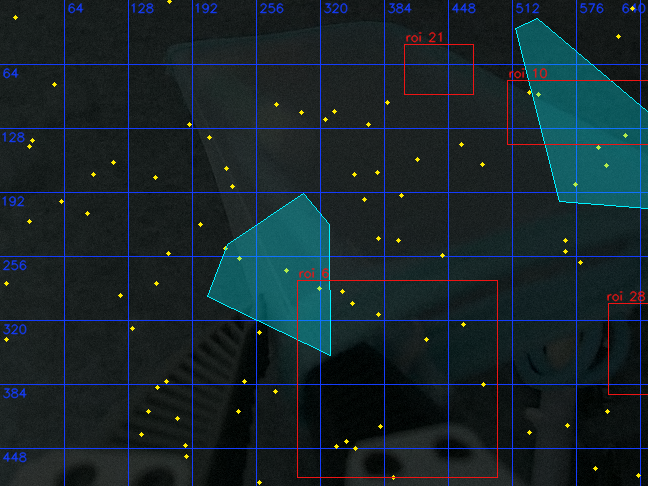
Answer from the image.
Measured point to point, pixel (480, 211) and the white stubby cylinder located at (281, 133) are 0.09 metres apart.
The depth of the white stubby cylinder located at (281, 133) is 0.21 metres.
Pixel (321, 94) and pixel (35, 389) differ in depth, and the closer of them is pixel (35, 389).
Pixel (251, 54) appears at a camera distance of 0.25 metres.
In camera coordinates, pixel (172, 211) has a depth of 0.22 metres.
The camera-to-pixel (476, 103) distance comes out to 0.24 metres.
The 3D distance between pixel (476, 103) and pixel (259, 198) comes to 0.14 metres.
